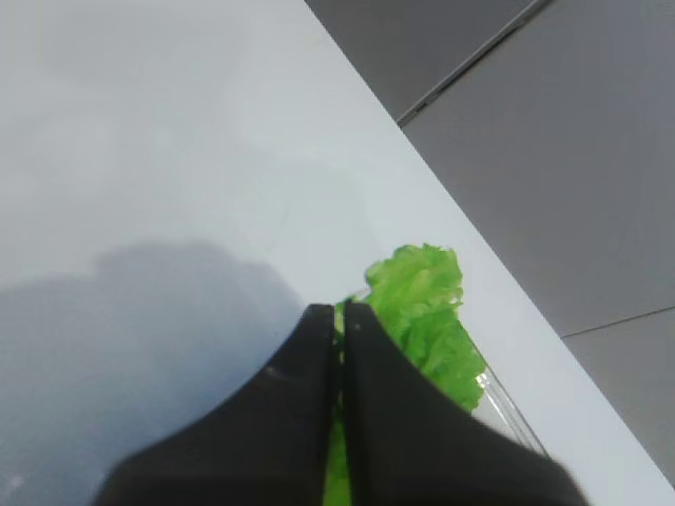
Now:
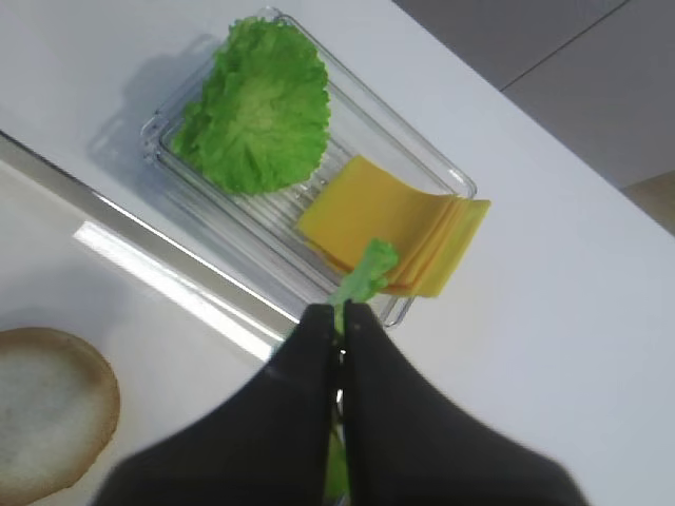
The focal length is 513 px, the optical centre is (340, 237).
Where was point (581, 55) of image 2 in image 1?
[621, 341]
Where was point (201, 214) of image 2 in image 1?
out of view
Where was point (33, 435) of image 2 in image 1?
out of view
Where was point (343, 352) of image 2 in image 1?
on the gripper
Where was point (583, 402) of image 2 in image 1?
out of view
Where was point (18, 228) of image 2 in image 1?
out of view
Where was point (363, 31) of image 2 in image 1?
[465, 297]
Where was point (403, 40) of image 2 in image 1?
[511, 320]
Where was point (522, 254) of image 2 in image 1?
out of view
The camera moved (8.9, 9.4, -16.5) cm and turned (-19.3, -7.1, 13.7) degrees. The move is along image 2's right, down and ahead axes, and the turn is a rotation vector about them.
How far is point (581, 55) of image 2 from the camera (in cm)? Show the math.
Same point in image 1: (621, 341)
Lens distortion: small
Without the rotation = (621, 341) rotated by (19.3, 7.1, -13.7) degrees = (711, 85)
Parallax in x = 711 - 581 = 130 px
Pixels from centre = 711 - 340 = 371 px
Depth = (focal length * move right - pixels from centre * move ahead) / parallax = (513 * 8.9 - 371 * (-16.5)) / 130 = (4565.7 - (-6121.5)) / 130 = 10687.2 / 130 = 82.2 cm
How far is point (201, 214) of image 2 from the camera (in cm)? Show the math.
Same point in image 1: out of view, so can't triangulate
Depth: about 36.8 cm
